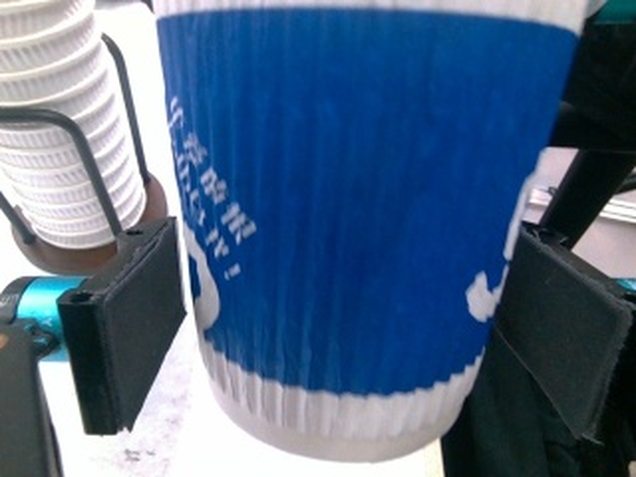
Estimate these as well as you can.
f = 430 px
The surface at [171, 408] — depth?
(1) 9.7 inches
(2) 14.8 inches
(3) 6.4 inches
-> (1)
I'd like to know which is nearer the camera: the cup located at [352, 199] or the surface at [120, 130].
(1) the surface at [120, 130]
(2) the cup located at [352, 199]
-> (2)
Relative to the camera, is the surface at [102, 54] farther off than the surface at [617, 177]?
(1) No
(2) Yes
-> (1)
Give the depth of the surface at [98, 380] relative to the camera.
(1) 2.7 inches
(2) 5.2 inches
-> (1)
